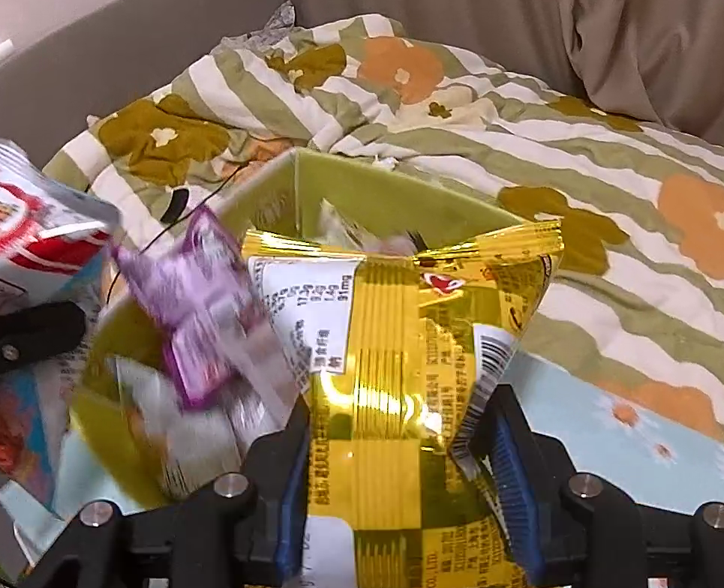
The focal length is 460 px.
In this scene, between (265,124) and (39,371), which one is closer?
(39,371)

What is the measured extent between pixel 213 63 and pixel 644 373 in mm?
1035

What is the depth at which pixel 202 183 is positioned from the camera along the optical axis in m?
0.908

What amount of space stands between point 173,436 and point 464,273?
220mm

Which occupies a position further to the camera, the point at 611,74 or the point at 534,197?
the point at 611,74

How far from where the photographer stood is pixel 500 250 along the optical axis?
0.402 ft

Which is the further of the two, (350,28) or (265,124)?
(350,28)

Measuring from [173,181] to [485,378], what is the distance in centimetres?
94.4

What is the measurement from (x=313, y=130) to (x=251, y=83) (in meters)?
0.183

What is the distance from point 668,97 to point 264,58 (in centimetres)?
105.0

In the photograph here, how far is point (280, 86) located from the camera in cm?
92.7

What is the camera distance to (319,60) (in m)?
1.055

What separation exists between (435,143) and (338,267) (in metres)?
0.845

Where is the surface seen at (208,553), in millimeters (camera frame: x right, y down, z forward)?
(-25, 40, 61)

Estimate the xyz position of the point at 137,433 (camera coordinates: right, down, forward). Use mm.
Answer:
(-143, 88, 257)

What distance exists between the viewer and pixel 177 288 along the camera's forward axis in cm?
28.0

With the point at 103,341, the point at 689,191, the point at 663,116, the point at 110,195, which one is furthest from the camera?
the point at 663,116

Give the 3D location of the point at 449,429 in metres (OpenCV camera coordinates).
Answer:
(0.017, 0.028, 0.090)

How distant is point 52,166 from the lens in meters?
0.787

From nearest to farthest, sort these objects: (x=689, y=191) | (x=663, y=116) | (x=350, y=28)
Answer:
(x=689, y=191) → (x=663, y=116) → (x=350, y=28)

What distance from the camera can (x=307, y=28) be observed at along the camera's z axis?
1.394 metres

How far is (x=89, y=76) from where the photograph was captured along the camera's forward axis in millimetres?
948

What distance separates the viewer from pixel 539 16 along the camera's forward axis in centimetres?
101.4
